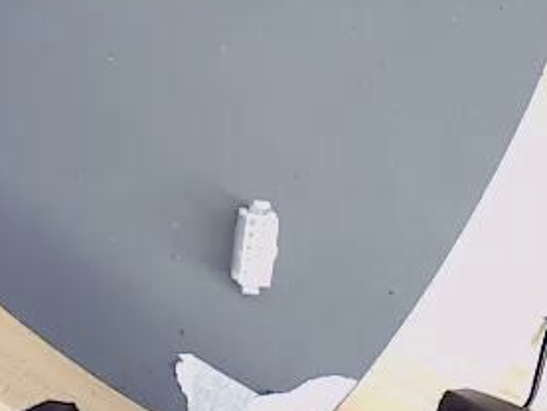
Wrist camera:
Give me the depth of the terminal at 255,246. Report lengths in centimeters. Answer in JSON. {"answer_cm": 17.7}
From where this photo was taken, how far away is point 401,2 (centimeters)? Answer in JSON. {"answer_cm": 20.2}
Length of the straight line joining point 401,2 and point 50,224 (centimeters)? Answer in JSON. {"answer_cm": 15.7}
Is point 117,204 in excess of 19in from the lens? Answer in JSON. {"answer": false}
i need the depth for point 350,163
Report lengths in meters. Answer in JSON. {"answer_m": 0.202}
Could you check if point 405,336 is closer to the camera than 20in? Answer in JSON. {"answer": true}
